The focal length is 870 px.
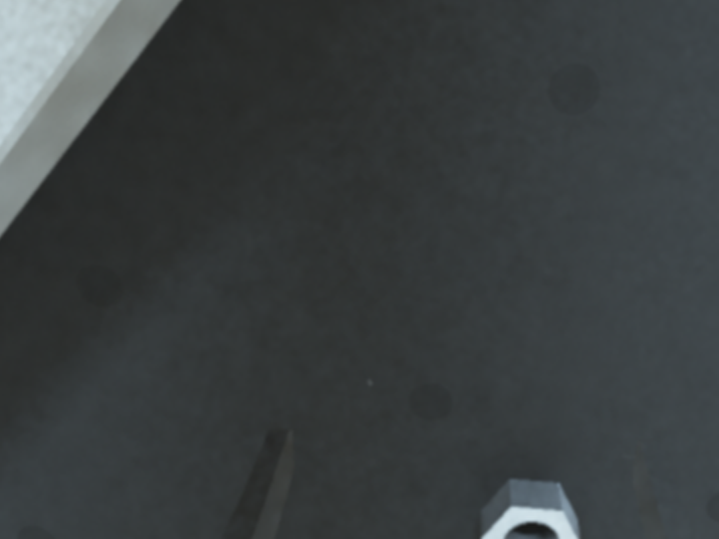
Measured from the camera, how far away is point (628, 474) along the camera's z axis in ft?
0.41

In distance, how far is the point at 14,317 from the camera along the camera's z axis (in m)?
0.13

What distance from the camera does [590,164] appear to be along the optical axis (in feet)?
0.35

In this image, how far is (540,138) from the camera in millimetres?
107

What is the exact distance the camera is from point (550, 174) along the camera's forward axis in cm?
10.8

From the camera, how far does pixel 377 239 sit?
0.12 m

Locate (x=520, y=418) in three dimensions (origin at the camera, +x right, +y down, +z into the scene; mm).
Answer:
(24, 22, 123)

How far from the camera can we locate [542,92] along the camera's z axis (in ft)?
0.34

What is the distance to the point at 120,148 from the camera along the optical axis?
0.12 meters

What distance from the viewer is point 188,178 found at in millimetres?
115
